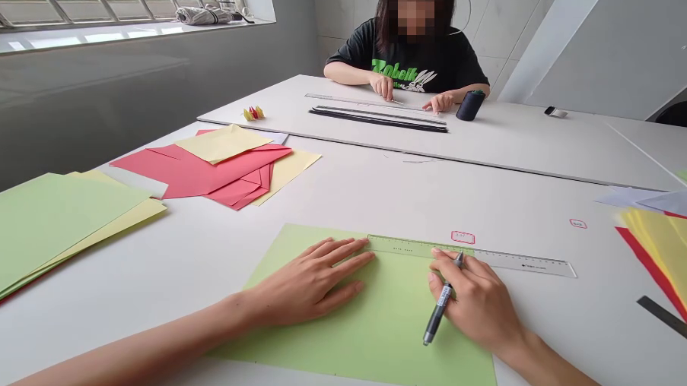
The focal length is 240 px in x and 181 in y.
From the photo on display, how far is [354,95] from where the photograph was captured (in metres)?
0.832

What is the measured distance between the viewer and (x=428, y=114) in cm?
70.5

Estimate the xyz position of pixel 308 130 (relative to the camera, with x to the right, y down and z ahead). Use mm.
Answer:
(-81, -207, 622)

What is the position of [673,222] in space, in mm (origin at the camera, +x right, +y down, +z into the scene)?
(630, 74, 366)

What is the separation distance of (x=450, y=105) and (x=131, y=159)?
0.839m

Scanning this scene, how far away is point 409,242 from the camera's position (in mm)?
360

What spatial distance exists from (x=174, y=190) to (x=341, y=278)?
36.6 centimetres

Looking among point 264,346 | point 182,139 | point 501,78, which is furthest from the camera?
point 501,78

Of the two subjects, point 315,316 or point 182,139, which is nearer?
point 315,316

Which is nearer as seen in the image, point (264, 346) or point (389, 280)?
point (264, 346)

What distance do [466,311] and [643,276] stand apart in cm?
33.4

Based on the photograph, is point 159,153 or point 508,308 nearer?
point 508,308

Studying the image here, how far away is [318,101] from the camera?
0.783 meters

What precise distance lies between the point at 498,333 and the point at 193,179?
55.1 centimetres

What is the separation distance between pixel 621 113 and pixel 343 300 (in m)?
1.262

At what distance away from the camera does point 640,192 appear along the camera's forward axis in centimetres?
43.9

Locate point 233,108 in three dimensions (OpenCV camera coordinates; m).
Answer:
(-0.294, -0.309, 0.722)

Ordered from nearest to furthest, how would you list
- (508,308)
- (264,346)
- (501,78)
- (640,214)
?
(508,308)
(264,346)
(640,214)
(501,78)

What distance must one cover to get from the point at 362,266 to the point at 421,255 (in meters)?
0.094

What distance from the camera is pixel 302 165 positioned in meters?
0.523

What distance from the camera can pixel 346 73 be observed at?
902 mm

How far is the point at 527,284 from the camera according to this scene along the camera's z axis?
11.61 inches

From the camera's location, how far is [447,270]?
26.8 cm
